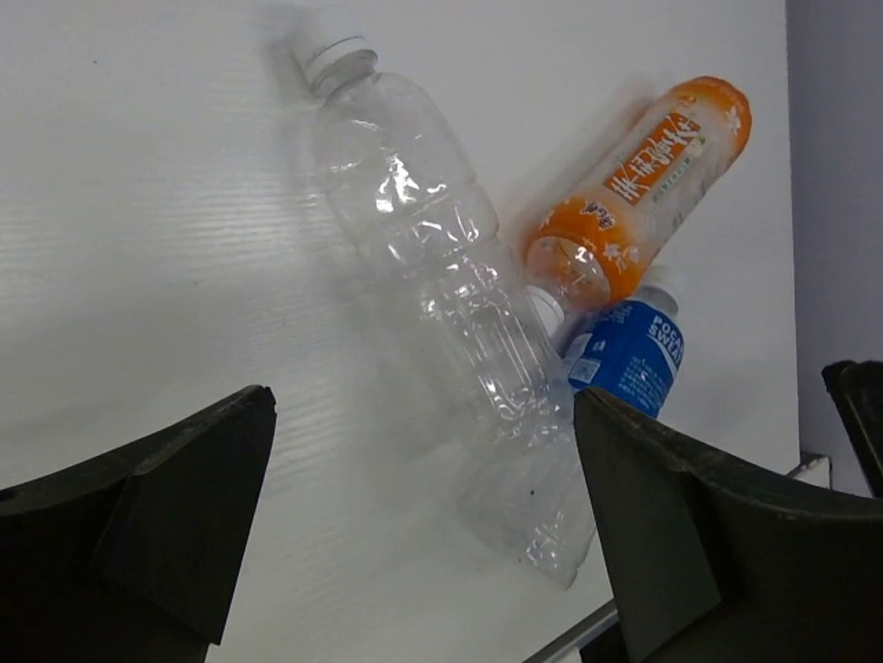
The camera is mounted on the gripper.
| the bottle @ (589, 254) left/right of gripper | right |
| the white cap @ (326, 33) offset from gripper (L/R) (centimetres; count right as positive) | -4.2 |
